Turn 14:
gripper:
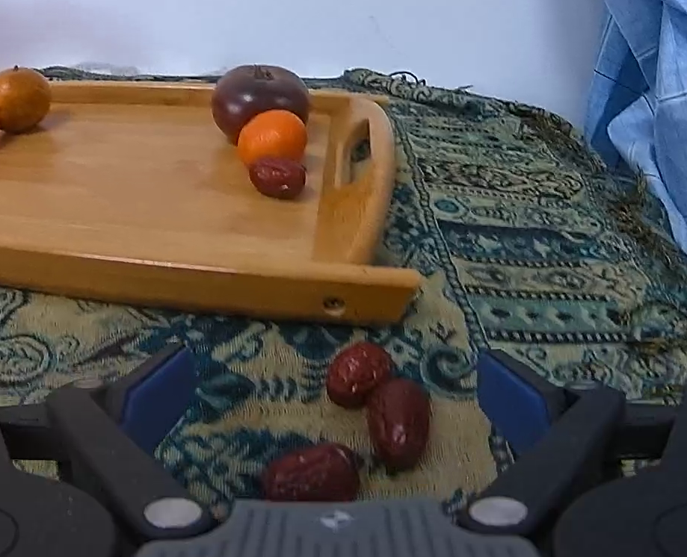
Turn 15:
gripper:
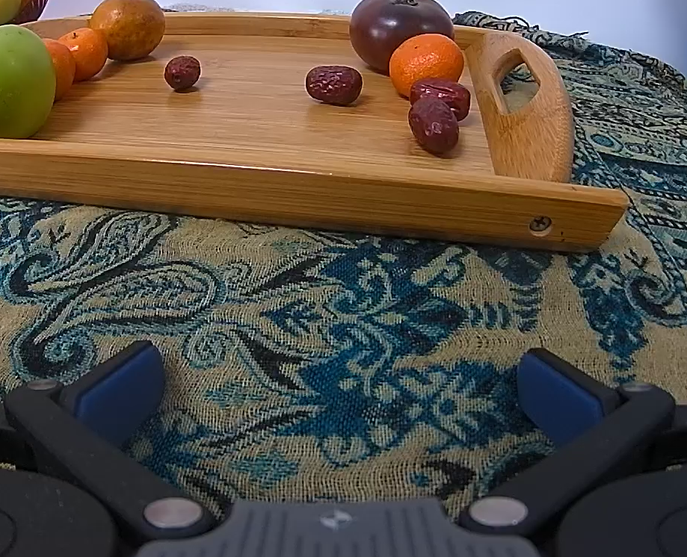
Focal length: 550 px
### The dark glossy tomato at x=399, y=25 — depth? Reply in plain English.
That's 0.298 m.

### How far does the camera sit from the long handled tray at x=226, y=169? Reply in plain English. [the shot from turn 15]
Roughly 0.188 m from the viewpoint.

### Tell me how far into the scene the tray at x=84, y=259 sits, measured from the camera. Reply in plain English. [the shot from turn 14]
Looks like 0.203 m.

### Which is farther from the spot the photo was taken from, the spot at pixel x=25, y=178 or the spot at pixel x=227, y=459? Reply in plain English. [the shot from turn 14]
The spot at pixel x=25, y=178 lies farther out.

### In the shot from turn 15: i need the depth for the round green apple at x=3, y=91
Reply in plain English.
Depth: 0.209 m.

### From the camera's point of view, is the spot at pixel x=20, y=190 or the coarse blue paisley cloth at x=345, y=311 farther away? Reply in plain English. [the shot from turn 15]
The farther one is the spot at pixel x=20, y=190.

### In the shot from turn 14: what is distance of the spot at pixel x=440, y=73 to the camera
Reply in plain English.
About 0.650 m from the camera.

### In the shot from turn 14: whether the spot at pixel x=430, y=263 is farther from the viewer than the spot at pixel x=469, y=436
yep

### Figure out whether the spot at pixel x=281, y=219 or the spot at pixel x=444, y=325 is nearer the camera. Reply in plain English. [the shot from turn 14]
The spot at pixel x=444, y=325 is closer.

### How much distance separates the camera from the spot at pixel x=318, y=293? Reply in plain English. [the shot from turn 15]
The depth is 0.178 m.

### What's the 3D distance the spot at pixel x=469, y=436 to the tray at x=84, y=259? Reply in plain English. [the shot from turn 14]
It's about 0.159 m.

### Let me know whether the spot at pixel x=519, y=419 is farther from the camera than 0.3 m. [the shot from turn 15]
nope

